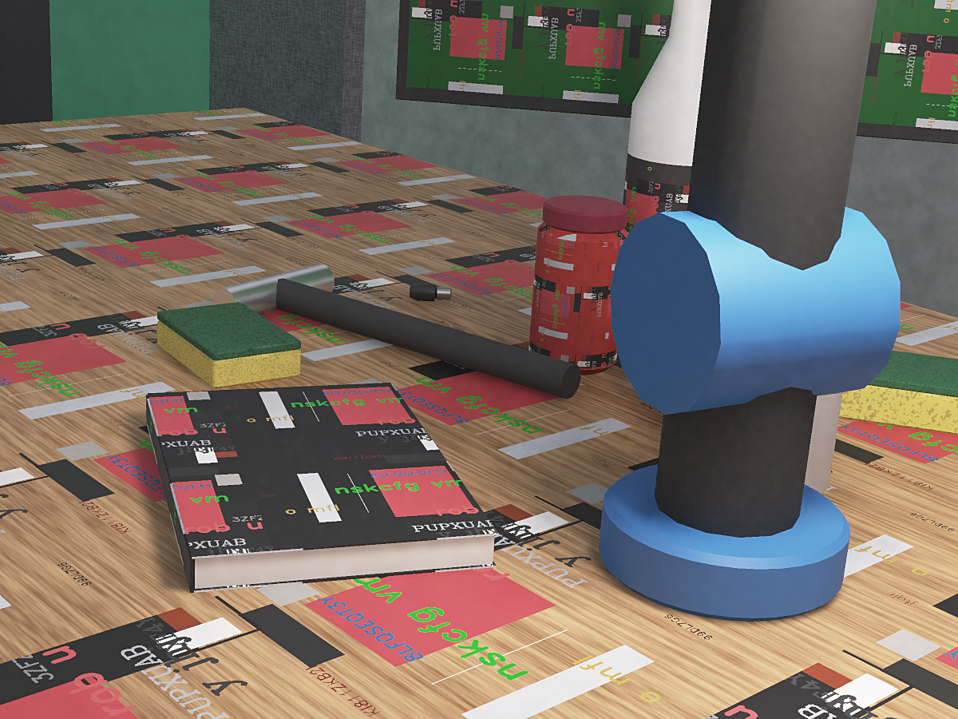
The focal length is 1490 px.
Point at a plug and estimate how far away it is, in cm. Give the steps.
Location: (429, 292)
Opposite edges: (409, 292), (451, 292)
Apparent span = 451 - 409 = 42 px
Physical span ≈ 3.4 cm
Depth = focal length × physical span / apparent span = 1490 × 3.4 / 42 = 120.6 cm
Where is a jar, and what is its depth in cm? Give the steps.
Location: (576, 280)
Opposite edges: (571, 362), (586, 195)
Apparent span = √((586 - 571)² + (362 - 195)²) = 168 px
Physical span ≈ 12.1 cm
Depth = focal length × physical span / apparent span = 1490 × 12.1 / 168 = 107.3 cm
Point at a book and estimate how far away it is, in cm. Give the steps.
Location: (309, 487)
Opposite edges: (165, 493), (453, 469)
Apparent span = √((453 - 165)² + (493 - 469)²) = 289 px
Physical span ≈ 16.2 cm
Depth = focal length × physical span / apparent span = 1490 × 16.2 / 289 = 83.5 cm
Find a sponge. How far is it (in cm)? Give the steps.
Location: (228, 344)
Opposite edges: (168, 352), (295, 337)
Apparent span = √((295 - 168)² + (352 - 337)²) = 128 px
Physical span ≈ 9.5 cm
Depth = focal length × physical span / apparent span = 1490 × 9.5 / 128 = 110.6 cm
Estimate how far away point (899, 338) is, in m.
1.22
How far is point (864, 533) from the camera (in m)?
0.85
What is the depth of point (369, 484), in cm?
82.5
